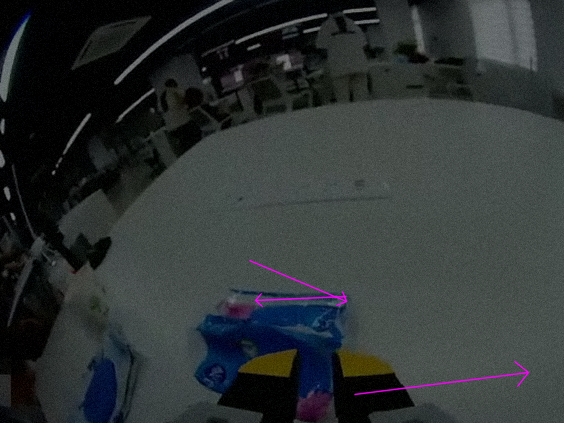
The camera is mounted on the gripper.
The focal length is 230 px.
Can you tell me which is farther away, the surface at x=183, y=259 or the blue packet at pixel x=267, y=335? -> The surface at x=183, y=259
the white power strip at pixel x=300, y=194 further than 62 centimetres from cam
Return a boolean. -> False
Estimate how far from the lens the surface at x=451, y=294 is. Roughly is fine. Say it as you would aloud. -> Sixteen centimetres
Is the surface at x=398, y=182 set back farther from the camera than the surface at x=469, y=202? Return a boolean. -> True
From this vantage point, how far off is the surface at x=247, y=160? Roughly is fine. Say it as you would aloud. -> Fifty-six centimetres
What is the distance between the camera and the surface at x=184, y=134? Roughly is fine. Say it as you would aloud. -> Three hundred three centimetres
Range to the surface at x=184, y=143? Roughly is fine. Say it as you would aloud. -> Three hundred fourteen centimetres
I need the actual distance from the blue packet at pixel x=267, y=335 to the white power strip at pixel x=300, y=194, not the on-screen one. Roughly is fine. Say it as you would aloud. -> Twenty-three centimetres
